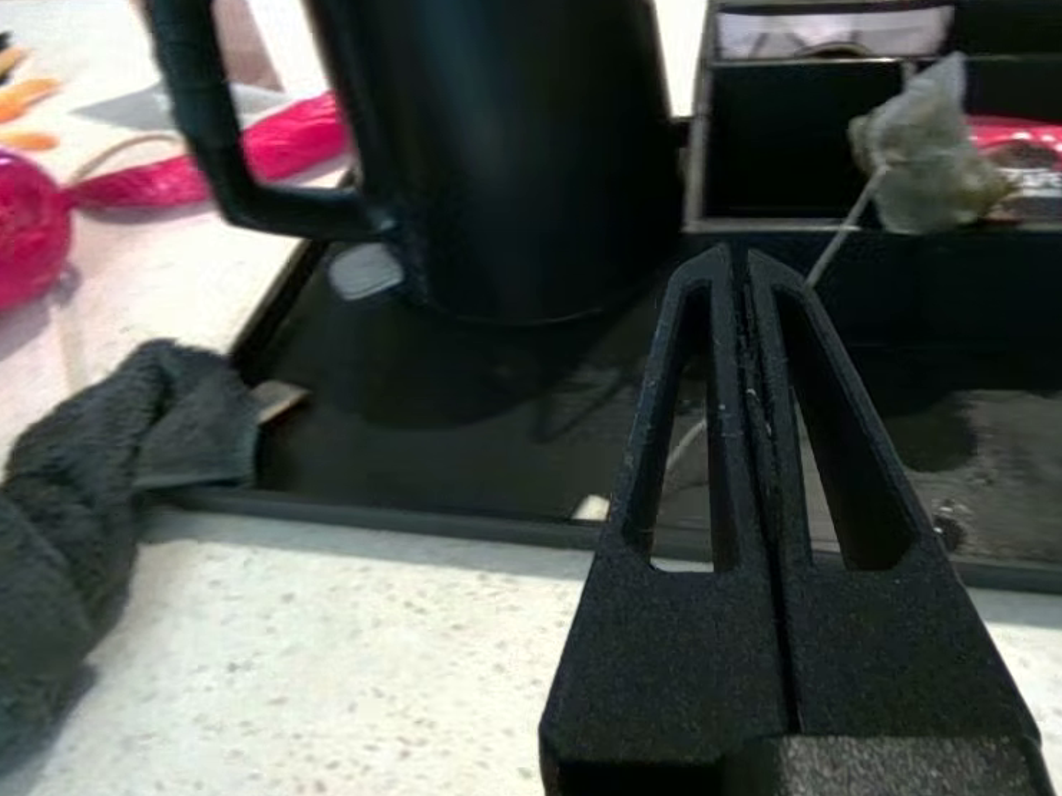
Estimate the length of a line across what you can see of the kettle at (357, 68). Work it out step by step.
Physical size ≈ 17.1 cm
Edge pixels: (167, 90), (657, 35)
Apparent size = √((657 - 167)² + (90 - 35)²) = 493 px
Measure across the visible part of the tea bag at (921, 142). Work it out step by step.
Physical size ≈ 4.7 cm
Edge pixels: (903, 93), (953, 227)
Apparent size = √((953 - 903)² + (227 - 93)²) = 143 px
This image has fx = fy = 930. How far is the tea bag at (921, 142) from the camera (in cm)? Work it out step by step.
Depth = focal length × physical size / apparent size = 930 × 4.7 / 143 = 30.6 cm
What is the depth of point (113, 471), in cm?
31.8
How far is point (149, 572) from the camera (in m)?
0.325
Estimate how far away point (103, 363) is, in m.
0.401
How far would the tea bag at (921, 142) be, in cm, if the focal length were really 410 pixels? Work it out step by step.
Depth = focal length × physical size / apparent size = 410 × 4.7 / 143 = 13.5 cm
